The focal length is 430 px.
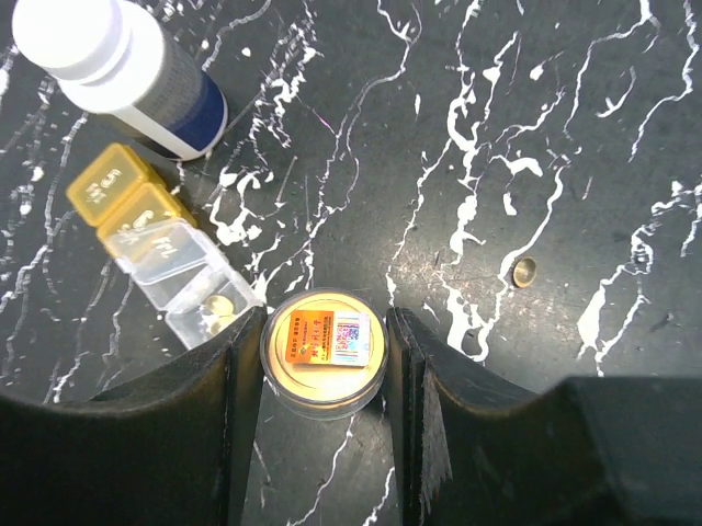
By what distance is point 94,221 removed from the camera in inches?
8.58

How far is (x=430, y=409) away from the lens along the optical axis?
82 millimetres

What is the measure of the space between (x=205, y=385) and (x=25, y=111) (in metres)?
0.280

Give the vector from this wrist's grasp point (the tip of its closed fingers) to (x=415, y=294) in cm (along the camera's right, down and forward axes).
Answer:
(3.9, -0.4, 6.0)

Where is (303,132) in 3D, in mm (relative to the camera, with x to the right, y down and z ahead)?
(-26, -72, 229)

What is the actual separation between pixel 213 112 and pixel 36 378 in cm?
18.0

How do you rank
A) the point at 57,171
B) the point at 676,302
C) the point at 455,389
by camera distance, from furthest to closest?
the point at 57,171 > the point at 676,302 > the point at 455,389

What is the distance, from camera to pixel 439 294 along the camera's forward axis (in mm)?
207

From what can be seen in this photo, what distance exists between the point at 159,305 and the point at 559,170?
20.2 cm

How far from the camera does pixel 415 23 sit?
0.736ft

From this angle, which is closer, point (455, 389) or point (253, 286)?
point (455, 389)

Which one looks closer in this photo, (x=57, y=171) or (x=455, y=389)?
(x=455, y=389)

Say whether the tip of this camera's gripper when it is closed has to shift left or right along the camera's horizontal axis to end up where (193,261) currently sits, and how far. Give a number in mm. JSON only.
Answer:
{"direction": "left", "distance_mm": 64}

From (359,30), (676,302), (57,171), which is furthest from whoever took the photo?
(57,171)

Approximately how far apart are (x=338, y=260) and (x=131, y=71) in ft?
0.395

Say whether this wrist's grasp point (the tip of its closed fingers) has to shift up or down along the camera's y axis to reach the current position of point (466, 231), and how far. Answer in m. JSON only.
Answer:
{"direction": "up", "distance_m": 0.034}

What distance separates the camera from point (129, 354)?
0.233 metres

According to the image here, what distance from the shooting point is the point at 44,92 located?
0.863ft

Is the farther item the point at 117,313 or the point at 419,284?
the point at 117,313

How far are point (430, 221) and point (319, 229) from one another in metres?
0.056

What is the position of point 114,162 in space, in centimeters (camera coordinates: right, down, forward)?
(-12.2, -5.4, 22.0)

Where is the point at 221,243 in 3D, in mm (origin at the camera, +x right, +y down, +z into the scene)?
(-70, -12, 231)

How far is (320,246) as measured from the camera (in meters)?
0.220

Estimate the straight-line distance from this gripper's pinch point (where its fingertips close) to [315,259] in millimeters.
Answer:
75

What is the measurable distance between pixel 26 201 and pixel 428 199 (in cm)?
23.7

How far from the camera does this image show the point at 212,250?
0.658 feet

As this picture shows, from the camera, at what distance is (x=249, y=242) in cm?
22.8
